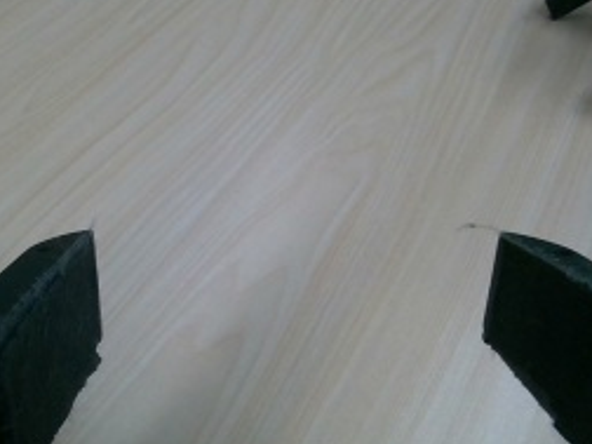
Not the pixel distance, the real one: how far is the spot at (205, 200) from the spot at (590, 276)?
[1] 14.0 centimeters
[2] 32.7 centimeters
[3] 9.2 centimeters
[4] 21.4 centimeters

[4] 21.4 centimeters

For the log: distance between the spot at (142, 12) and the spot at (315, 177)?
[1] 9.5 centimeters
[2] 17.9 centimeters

[2] 17.9 centimeters

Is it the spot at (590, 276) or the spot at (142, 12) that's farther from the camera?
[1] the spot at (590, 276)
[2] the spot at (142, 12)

[2] the spot at (142, 12)

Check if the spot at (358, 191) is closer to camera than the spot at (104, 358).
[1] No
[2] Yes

[1] No

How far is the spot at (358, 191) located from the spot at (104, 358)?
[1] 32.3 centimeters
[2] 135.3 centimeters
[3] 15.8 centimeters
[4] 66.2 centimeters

[3] 15.8 centimeters

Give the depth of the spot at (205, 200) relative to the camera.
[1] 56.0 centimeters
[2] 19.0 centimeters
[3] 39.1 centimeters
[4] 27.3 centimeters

[4] 27.3 centimeters

